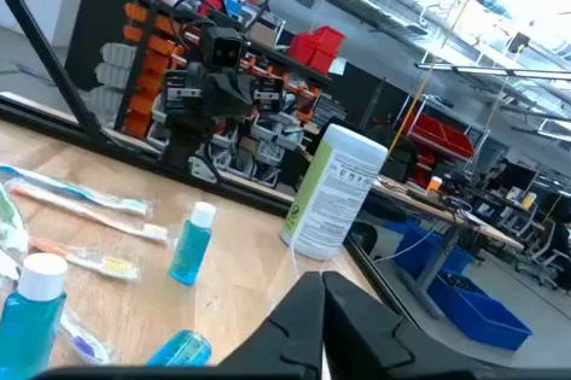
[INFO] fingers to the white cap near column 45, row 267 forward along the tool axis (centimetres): 10.3
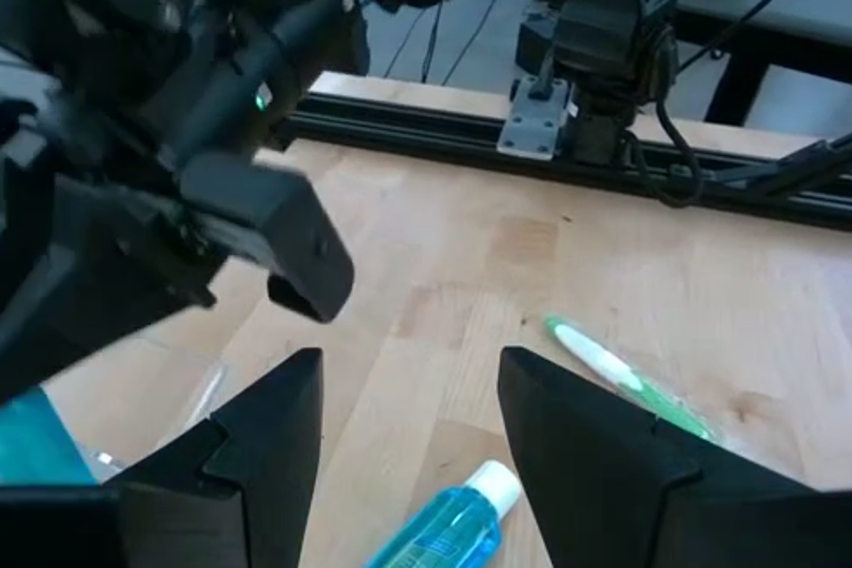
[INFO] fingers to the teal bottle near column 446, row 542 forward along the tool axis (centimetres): 9.0
